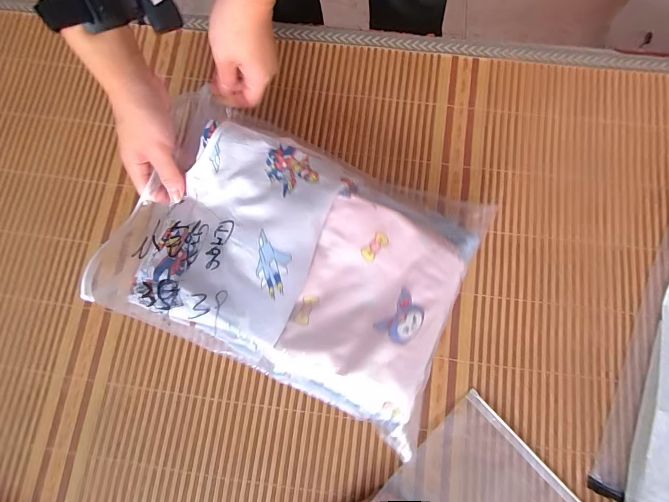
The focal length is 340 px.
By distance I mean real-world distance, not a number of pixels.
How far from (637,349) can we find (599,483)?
0.148m

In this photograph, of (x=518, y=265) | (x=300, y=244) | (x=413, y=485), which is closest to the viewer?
(x=300, y=244)

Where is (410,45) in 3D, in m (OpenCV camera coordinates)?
(0.103, -0.278, 0.457)

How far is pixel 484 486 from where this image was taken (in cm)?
35.5

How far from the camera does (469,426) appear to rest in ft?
1.203

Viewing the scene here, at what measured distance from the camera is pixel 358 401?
0.313m

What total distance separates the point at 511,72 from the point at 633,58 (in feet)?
0.521

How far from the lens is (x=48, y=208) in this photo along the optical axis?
42.7 centimetres

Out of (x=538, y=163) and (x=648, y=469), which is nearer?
(x=648, y=469)

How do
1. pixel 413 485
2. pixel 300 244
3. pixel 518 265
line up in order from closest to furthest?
pixel 300 244 < pixel 413 485 < pixel 518 265

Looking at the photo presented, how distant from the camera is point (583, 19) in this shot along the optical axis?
2.931 ft

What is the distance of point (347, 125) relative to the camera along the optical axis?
0.440 m

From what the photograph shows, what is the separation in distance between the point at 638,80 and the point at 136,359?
716mm

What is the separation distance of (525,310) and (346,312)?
0.214 meters

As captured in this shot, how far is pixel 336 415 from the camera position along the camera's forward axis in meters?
0.372

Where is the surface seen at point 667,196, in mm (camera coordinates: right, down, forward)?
(406, -67, 412)

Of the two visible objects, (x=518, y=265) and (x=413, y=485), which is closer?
(x=413, y=485)

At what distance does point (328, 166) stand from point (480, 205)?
20.1 cm

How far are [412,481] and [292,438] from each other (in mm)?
134

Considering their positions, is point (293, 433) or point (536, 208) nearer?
point (293, 433)

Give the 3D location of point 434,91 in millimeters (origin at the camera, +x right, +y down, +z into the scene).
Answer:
(131, -210, 444)

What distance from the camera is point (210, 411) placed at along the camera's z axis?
0.374 meters

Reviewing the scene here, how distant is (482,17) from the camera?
951 millimetres
